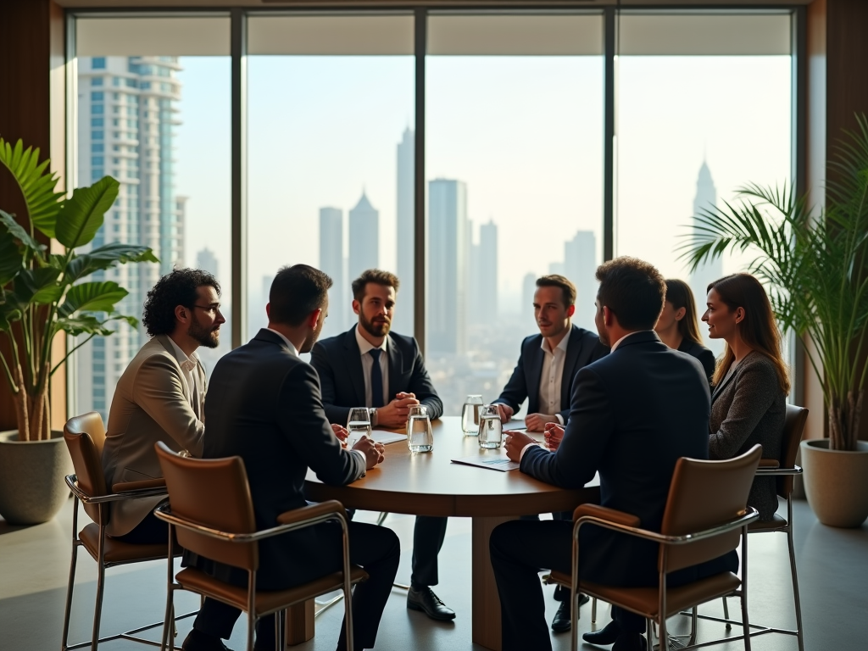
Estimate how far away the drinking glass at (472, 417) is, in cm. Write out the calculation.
Edge pixels: (475, 394), (468, 435)
Physical size ≈ 17.2 cm
Size in the image = √((475 - 468)² + (435 - 394)²) = 42 px
Focal length ≈ 840 px
Distance from the camera = focal length · physical size / size in the image = 840 · 17.2 / 42 = 344.0 cm
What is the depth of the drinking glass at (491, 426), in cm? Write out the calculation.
Edge pixels: (491, 404), (489, 448)
Physical size ≈ 17.0 cm
Size in the image = √((491 - 489)² + (448 - 404)²) = 44 px
Distance from the camera = focal length · physical size / size in the image = 840 · 17.0 / 44 = 324.5 cm
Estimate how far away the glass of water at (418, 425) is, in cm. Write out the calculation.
Edge pixels: (417, 404), (422, 452)
Physical size ≈ 18.0 cm
Size in the image = √((422 - 417)² + (452 - 404)²) = 48 px
Distance from the camera = focal length · physical size / size in the image = 840 · 18.0 / 48 = 315.0 cm
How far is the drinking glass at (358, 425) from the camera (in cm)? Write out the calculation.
Edge pixels: (352, 407), (351, 449)
Physical size ≈ 16.0 cm
Size in the image = √((352 - 351)² + (449 - 407)²) = 42 px
Distance from the camera = focal length · physical size / size in the image = 840 · 16.0 / 42 = 320.0 cm
